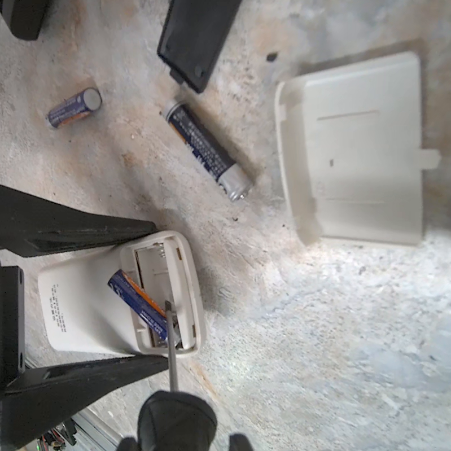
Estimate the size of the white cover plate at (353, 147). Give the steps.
Actual size ≈ 4.9 cm
Edge pixels: (341, 65), (375, 243)
Size in pixels = √((375 − 341)² + (243 − 65)²) = 181 px
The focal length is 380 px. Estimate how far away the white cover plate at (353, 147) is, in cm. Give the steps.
Distance = focal length × actual size ÷ size in pixels = 380 × 4.9 ÷ 181 = 10.3 cm
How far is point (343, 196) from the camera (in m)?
0.116
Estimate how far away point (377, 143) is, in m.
0.103
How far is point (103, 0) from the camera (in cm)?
15.3
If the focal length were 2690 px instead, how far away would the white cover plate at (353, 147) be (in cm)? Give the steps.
Distance = focal length × actual size ÷ size in pixels = 2690 × 4.9 ÷ 181 = 72.8 cm
